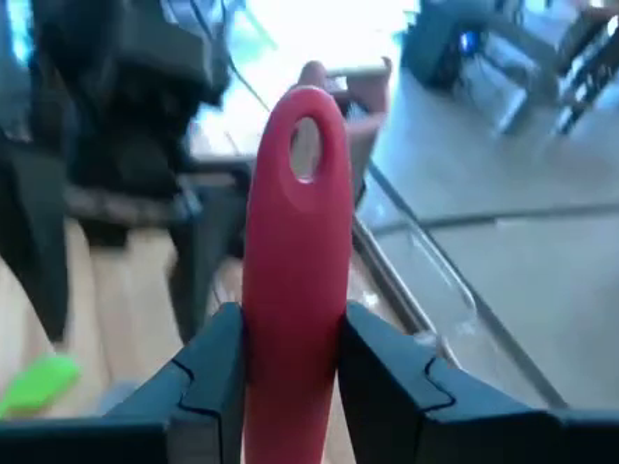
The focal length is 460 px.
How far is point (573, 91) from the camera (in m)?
2.994
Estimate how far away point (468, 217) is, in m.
2.316
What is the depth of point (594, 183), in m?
2.805
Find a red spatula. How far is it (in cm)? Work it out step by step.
Pixel: (299, 208)
Endpoints: (243, 292), (345, 299)
Size in pixels = sqrt((345 - 243)^2 + (299 - 292)^2) = 102 px
Physical size ≈ 2.1 cm
Depth = focal length * physical size / size in pixels = 460 * 2.1 / 102 = 9.5 cm
